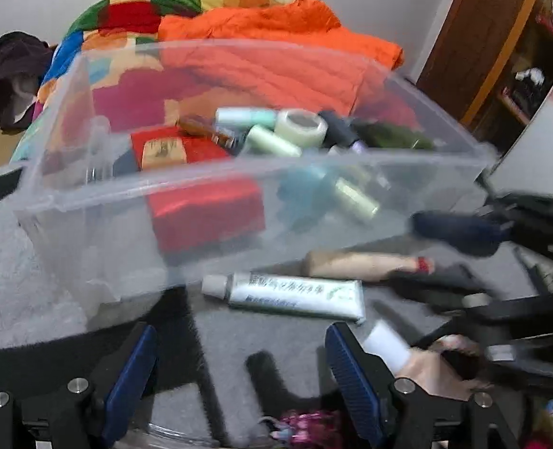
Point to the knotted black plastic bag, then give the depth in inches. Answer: no knotted black plastic bag in view
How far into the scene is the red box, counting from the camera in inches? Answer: 3.8
